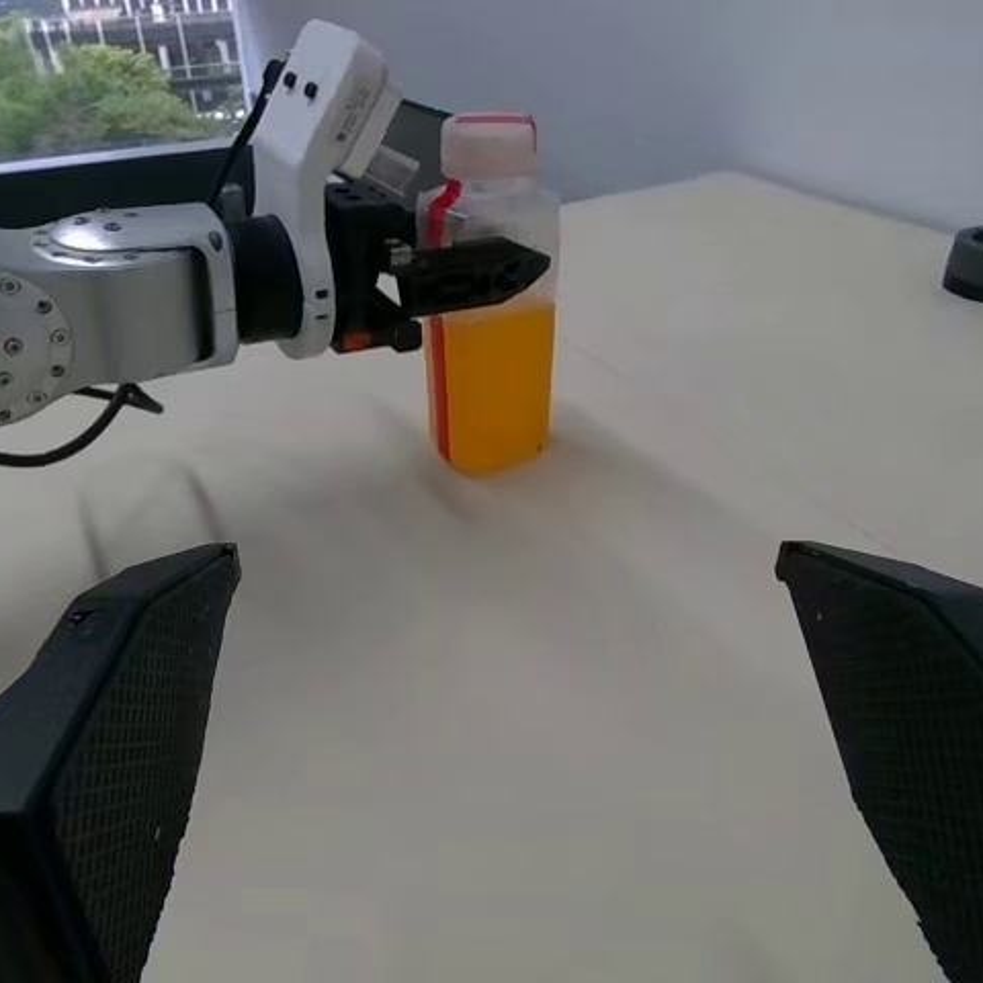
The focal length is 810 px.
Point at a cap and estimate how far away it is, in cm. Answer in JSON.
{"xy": [486, 144], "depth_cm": 32.3}
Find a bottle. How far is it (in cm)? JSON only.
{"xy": [490, 353], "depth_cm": 36.9}
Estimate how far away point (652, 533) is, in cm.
36.3
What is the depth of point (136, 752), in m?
0.070
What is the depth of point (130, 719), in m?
0.069
